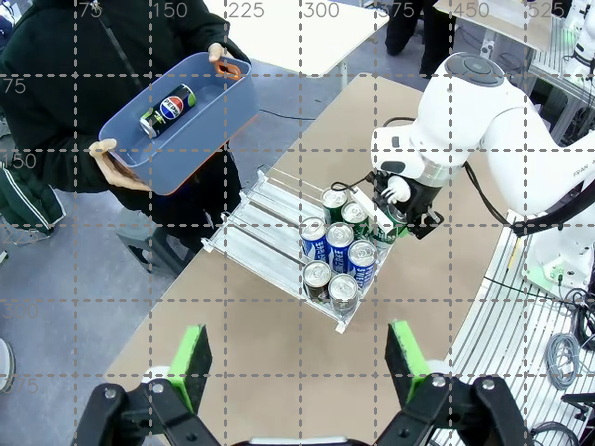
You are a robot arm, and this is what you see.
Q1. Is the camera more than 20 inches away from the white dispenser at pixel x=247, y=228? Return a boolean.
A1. True

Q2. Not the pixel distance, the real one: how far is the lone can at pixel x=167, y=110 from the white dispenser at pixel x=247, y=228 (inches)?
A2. 13.1

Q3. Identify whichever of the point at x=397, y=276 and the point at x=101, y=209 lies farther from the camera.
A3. point at x=101, y=209

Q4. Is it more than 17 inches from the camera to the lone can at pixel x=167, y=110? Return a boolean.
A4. True

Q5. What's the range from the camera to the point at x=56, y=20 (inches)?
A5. 16.3

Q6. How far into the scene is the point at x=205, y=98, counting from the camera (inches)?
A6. 26.0

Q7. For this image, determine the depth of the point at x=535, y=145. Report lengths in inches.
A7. 11.5

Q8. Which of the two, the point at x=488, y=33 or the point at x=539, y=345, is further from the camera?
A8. point at x=488, y=33

